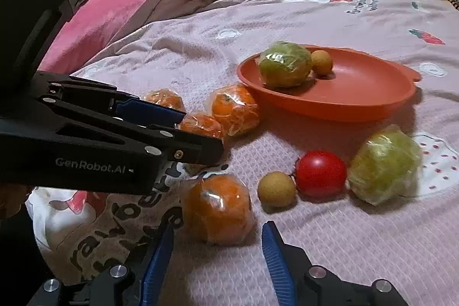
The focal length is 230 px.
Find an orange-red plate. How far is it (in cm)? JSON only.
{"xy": [367, 87], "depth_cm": 16.7}
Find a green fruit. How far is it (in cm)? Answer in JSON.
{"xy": [286, 63], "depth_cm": 17.3}
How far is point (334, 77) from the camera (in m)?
0.192
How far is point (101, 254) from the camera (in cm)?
13.4
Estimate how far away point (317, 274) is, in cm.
7.2
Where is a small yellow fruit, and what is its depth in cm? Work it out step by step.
Position in the image: (276, 188)
Edges: (257, 190), (296, 190)
Span in the image = 296 - 257 = 39 px
Actual span ≈ 2.4 cm
Distance = focal length × actual span / span in the image = 230 × 2.4 / 39 = 14.2 cm
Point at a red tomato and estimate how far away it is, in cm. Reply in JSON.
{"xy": [320, 173], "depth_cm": 12.9}
